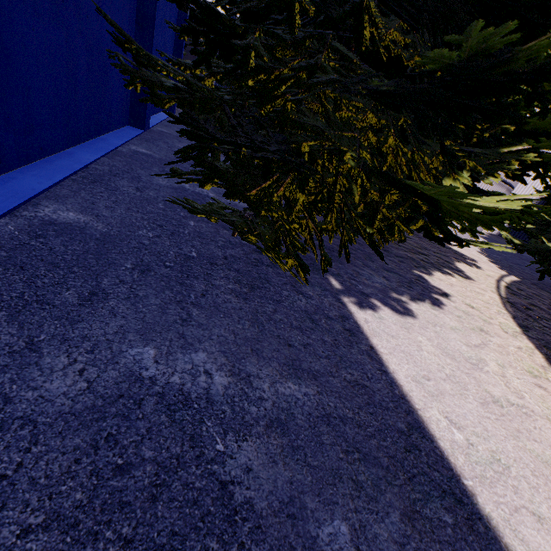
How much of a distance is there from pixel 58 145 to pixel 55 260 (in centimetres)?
355

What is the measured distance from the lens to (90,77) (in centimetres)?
561

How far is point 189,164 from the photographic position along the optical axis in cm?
764

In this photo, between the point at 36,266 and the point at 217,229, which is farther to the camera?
the point at 217,229

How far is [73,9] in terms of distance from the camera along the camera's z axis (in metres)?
4.50

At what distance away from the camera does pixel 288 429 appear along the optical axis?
193cm

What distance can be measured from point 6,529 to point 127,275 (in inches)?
76.9

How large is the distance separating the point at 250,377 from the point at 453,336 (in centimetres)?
332

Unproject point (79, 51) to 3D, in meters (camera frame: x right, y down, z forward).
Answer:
(-3.52, -4.03, 4.95)

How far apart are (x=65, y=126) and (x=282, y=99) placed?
4.26 m

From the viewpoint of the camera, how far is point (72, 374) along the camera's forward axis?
1.76 metres

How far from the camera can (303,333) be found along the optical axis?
290 centimetres

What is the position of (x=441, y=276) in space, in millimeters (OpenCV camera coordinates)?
(3854, 30, 6406)

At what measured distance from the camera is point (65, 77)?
464 centimetres

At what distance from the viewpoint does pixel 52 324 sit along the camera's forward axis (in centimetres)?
201

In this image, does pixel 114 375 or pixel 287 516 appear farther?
pixel 114 375

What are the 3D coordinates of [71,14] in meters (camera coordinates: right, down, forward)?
(-3.30, -4.22, 4.45)

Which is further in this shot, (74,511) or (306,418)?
(306,418)

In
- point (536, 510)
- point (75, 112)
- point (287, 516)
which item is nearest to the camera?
point (287, 516)

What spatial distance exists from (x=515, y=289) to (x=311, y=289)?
7434mm

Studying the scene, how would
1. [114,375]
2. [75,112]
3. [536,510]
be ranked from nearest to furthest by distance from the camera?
[114,375], [536,510], [75,112]

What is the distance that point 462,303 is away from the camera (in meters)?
5.34

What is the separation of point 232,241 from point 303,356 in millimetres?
2296
